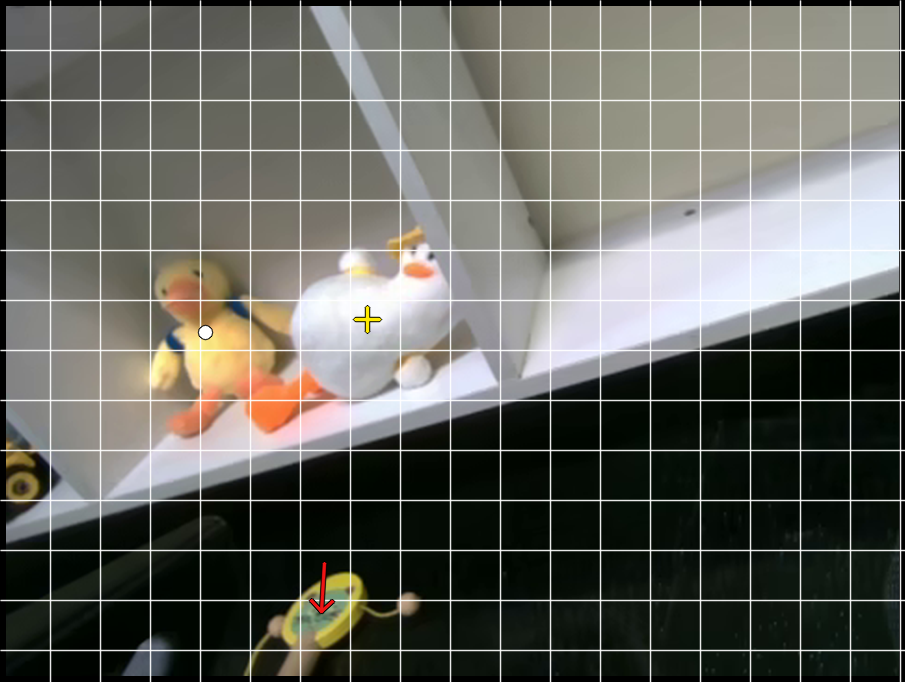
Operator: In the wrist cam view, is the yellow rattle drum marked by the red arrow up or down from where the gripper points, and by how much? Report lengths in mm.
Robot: 218 mm down.
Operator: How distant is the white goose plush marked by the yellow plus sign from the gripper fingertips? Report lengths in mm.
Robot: Roughly 268 mm.
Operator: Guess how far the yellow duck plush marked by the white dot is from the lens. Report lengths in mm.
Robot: Roughly 448 mm.
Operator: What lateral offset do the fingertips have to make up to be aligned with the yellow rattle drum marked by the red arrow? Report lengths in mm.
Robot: 120 mm left.
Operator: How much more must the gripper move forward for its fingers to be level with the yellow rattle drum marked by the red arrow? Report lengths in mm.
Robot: Roughly 159 mm.
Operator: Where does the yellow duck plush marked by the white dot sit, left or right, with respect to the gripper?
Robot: Left.
